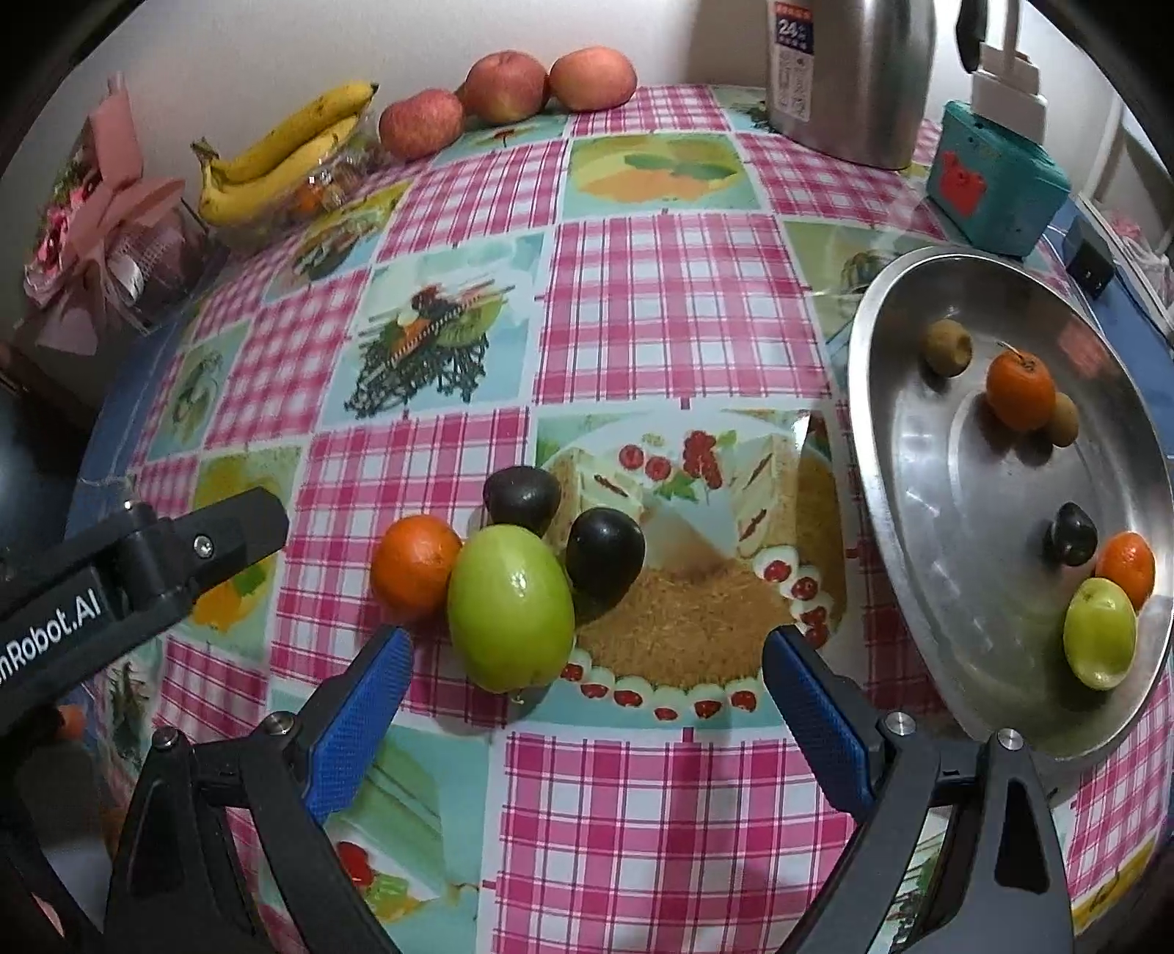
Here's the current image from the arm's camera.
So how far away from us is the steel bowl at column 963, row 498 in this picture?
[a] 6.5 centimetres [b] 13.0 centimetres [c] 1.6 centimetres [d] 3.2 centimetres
[b] 13.0 centimetres
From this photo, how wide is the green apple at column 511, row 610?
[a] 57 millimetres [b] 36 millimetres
[b] 36 millimetres
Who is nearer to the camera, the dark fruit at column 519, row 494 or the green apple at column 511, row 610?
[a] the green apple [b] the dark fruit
[a] the green apple
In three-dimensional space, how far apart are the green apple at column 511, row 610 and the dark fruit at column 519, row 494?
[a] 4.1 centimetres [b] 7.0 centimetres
[a] 4.1 centimetres
